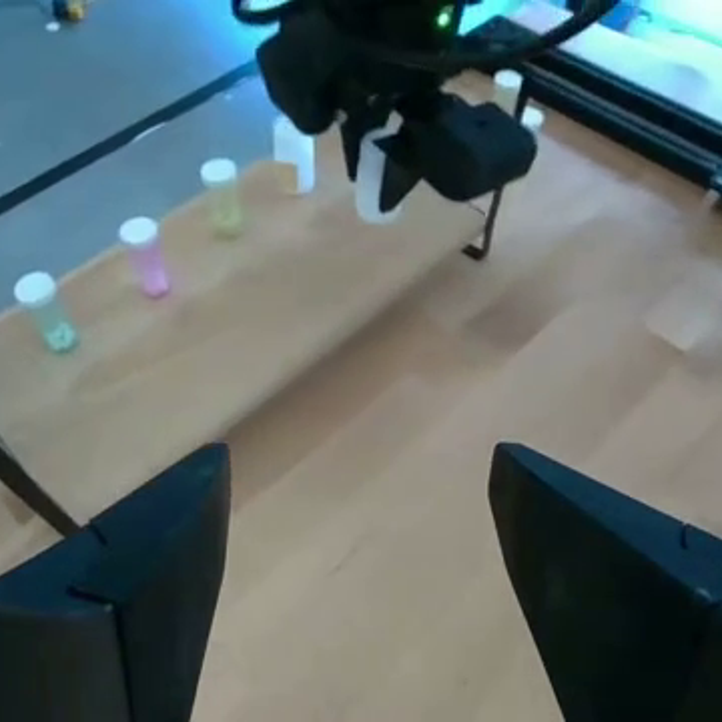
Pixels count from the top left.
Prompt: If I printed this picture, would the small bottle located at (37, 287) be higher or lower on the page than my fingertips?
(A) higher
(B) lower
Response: A

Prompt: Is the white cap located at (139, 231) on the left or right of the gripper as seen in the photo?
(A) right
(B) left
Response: B

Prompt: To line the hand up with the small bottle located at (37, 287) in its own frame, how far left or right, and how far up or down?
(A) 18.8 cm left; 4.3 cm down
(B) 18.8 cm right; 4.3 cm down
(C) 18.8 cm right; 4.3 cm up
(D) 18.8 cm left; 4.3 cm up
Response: A

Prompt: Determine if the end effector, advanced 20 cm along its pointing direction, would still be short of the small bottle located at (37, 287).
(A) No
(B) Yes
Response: B

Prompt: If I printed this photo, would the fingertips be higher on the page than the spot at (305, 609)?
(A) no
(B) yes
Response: B

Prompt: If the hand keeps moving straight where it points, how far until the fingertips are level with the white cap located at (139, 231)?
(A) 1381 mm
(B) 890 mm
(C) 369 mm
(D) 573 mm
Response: C

